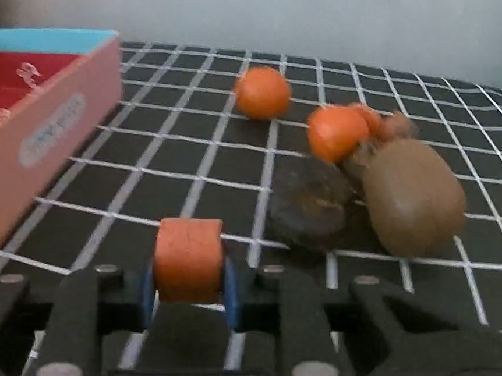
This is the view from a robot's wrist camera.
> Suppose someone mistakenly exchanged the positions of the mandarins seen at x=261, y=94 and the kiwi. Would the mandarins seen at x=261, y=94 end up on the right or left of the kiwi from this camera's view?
right
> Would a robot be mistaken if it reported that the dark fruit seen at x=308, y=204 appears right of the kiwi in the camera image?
yes
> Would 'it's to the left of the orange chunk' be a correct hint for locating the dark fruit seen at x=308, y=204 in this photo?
no
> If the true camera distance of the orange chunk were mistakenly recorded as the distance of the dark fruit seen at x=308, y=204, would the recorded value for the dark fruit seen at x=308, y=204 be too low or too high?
too low
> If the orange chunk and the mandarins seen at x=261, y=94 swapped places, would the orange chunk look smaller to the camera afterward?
yes
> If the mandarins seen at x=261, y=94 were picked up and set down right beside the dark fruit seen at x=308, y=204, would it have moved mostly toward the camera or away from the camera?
toward the camera
